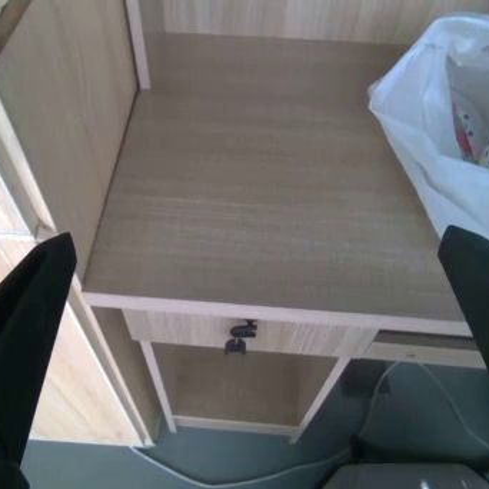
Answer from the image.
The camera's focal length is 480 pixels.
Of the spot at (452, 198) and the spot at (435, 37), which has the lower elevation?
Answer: the spot at (452, 198)
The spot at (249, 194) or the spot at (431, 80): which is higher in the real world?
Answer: the spot at (431, 80)
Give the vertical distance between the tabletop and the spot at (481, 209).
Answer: 0.067m
